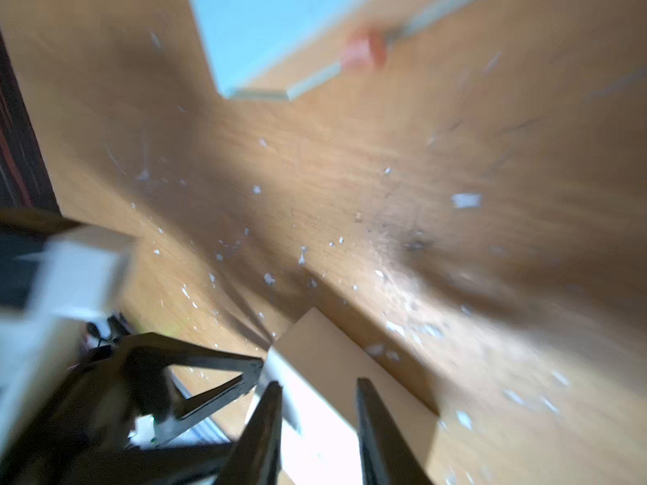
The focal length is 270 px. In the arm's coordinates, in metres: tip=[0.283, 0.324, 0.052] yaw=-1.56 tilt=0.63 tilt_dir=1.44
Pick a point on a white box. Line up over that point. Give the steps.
White box: pixel (322, 436)
Going straight down, the gripper lands at: (377, 324)
Offset right in the image ≈ -0.007 m
Offset up in the image ≈ -0.039 m
Image right, in the arm's axes = (cos(yaw), sin(yaw)) = (cos(-1.56), sin(-1.56)) = (0.011, -1.000)
Image up, in the arm's axes = (-sin(yaw), cos(yaw)) = (1.000, 0.011)
Move = offset right · image right + offset up · image up = -0.007 · (0.011, -1.000) + (-0.039) · (1.000, 0.011) = (-0.039, 0.007) m
Target = tip + move = (0.283, 0.324) + (-0.039, 0.007) = (0.244, 0.331) m
Length of the move = √((-0.039)² + 0.007²) = 0.040 m
Lined up before the move (within 0.02 m)? 0.040 ≥ 0.02, so no
